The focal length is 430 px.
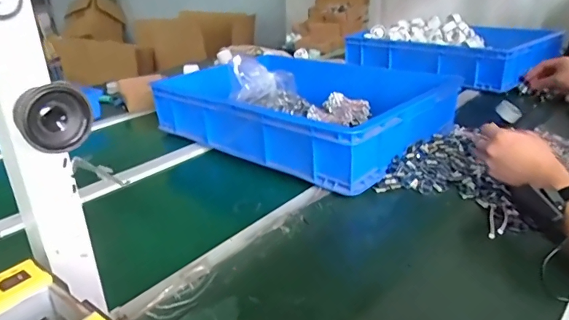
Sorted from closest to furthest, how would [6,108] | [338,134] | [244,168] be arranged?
[6,108] < [338,134] < [244,168]

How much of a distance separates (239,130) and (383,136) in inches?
11.16

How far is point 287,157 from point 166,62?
2.057m

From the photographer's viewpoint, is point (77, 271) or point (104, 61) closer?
point (77, 271)

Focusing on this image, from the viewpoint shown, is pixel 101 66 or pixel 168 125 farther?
pixel 101 66

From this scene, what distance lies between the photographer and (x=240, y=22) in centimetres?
238.0

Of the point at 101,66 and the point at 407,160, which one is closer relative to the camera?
the point at 407,160

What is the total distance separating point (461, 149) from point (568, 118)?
0.460 metres

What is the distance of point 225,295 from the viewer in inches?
20.30

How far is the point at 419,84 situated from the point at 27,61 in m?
0.875

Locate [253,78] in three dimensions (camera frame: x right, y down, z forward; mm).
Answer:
(-69, -182, 964)

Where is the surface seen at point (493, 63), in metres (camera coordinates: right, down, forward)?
(0.567, -0.261, 1.168)

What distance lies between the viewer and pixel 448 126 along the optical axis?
922 millimetres

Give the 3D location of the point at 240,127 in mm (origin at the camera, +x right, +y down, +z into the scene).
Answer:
(-87, -64, 852)

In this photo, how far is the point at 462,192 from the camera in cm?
72.7

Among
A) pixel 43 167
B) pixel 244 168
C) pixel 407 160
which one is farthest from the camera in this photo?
pixel 244 168

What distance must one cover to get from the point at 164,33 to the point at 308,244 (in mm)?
2239

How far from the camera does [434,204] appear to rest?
2.305ft

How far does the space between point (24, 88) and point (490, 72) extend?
1.161 meters

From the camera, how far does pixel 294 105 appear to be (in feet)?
3.281

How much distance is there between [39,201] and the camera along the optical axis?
1.216ft

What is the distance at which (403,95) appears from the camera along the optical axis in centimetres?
107.2

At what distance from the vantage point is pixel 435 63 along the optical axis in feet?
4.184
